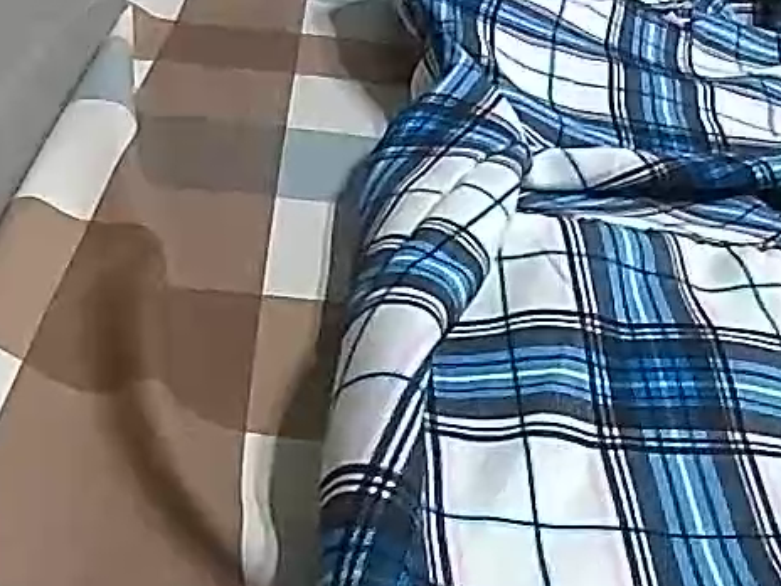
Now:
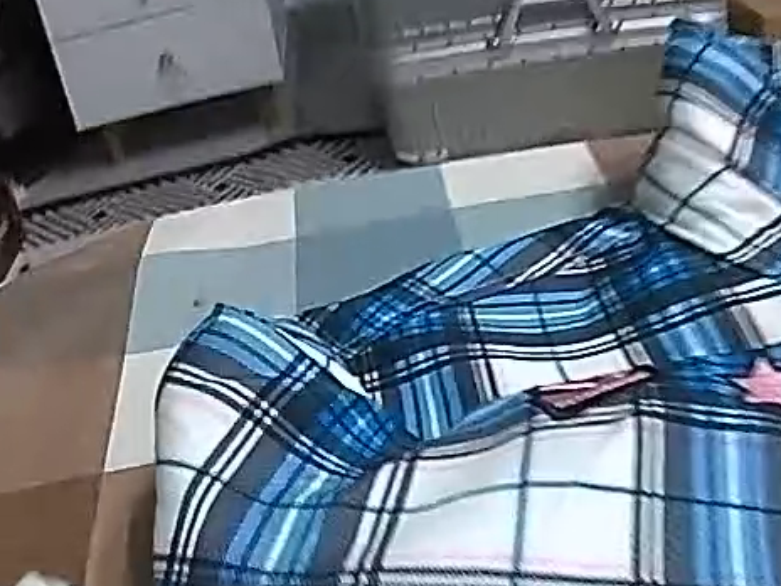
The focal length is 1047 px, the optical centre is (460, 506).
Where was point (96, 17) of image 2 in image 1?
out of view
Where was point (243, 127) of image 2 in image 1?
hidden
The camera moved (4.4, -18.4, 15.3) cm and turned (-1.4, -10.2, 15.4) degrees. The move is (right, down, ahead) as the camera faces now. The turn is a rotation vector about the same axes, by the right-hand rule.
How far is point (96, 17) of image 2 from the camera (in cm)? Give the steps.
In image 1: out of view, so can't triangulate
Depth by eye ~ 124.4 cm
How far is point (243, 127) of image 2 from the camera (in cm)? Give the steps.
In image 1: hidden, so can't triangulate
Depth by eye ~ 143.4 cm
